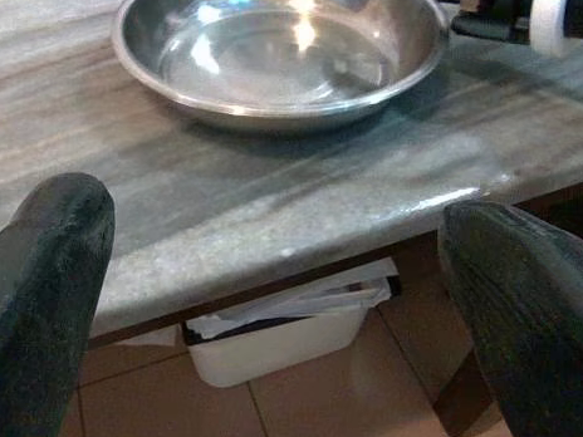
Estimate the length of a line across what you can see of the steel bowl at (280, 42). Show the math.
Actual size ~ 15.2 cm
Endpoints: (113, 42), (446, 42)
Size in pixels = 446 - 113 = 333 px
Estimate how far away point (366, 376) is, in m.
0.866
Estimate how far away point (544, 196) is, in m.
0.207
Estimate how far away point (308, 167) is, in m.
0.209
